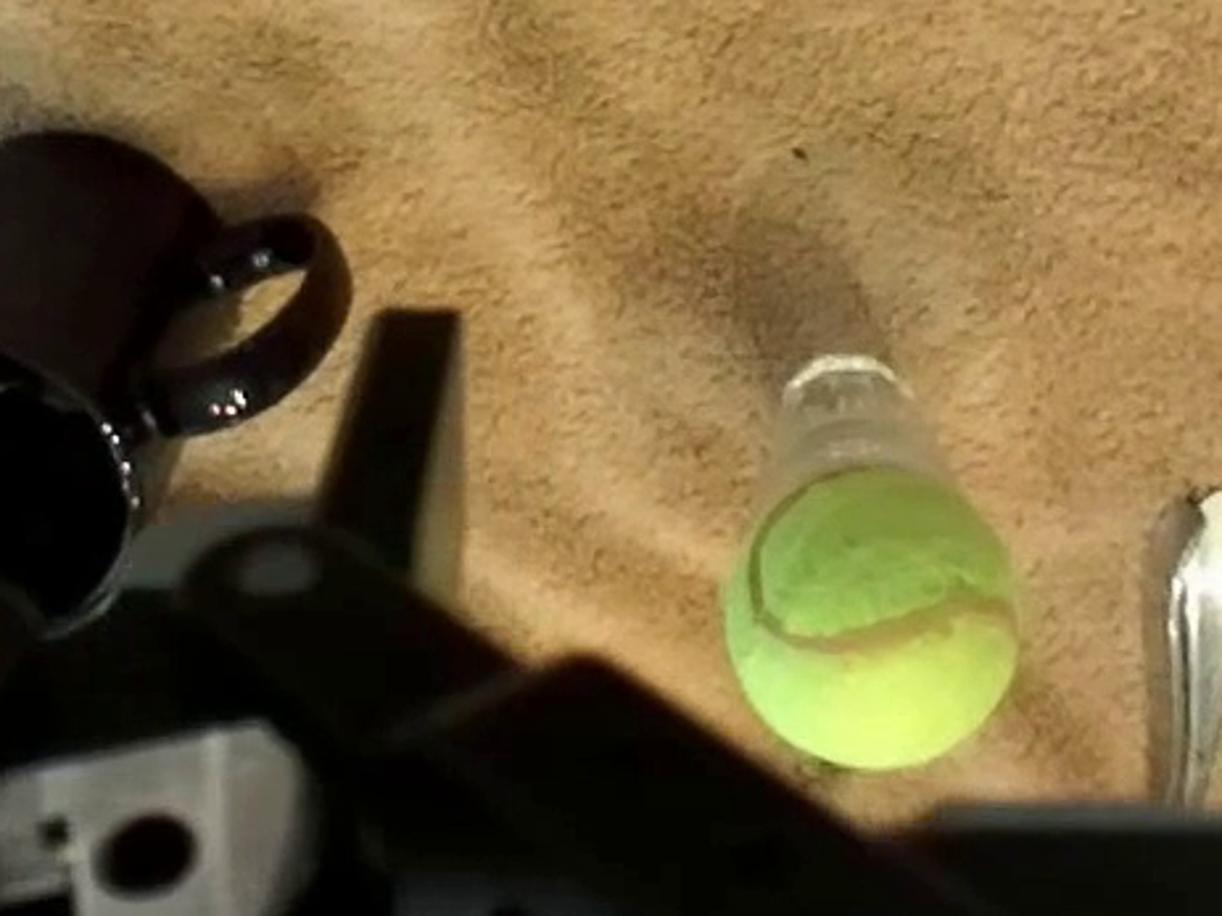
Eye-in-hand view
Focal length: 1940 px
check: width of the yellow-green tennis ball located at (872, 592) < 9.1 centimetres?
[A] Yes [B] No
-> [A] Yes
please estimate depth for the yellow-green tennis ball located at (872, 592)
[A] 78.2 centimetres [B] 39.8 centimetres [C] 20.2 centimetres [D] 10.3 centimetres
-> [B] 39.8 centimetres
